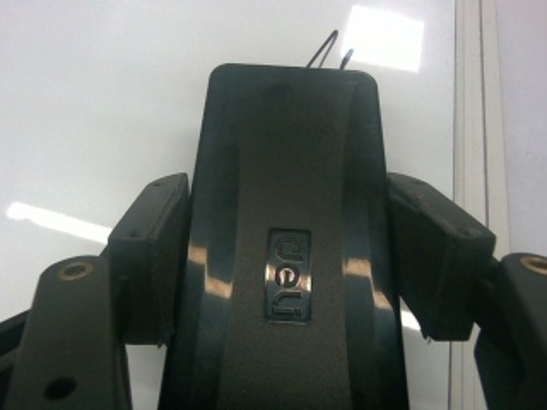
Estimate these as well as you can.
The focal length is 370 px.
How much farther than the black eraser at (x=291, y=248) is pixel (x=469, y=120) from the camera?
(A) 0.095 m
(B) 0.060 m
(B)
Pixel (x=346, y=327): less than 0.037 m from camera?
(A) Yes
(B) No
(B)
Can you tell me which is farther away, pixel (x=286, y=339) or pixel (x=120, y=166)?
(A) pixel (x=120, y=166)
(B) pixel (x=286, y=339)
(A)
